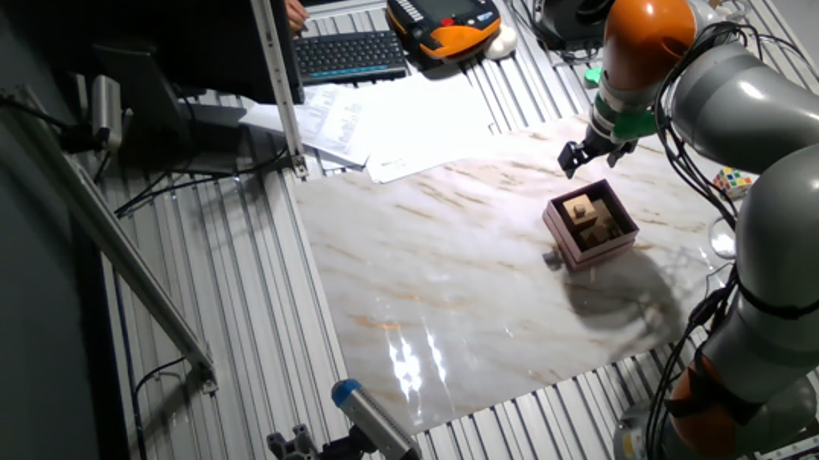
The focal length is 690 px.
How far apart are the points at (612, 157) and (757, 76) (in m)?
0.512
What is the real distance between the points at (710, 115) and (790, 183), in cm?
16.6
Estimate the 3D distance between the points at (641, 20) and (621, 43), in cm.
4.6
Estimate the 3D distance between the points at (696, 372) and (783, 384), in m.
0.115
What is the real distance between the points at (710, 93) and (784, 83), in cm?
8.5
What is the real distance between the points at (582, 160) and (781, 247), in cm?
58.7
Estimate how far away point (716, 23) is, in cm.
99.3
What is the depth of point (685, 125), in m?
0.889
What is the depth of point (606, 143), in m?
1.203
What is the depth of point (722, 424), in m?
0.937
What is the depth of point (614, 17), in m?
0.986
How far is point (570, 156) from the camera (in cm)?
124.3
